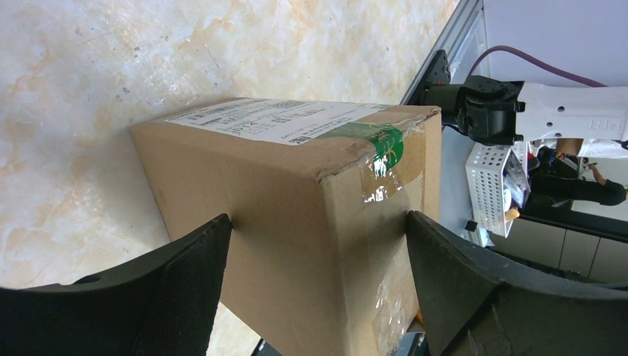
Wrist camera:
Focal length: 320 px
(1) How far forward must the end effector still travel before its fingertips draw level with the white label? Give it in centimetres.
Solution: Approx. 4.7 cm
(2) How far left or right should I steer the arm to line up with the white label? Give it in centimetres.
Solution: Left by 2.0 cm
(3) Project the fingertip-to-green sticker vector onto the approach axis: how long is it? Give it in centimetres.
Solution: Approx. 1.3 cm
(4) Lateral shift needed to align the end effector with the green sticker? Give it in centimetres.
Solution: Right by 2.4 cm
(5) How far are you from the box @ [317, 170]? Measure from the fingertips. Give it in centimetres.
Solution: Approx. 5.2 cm
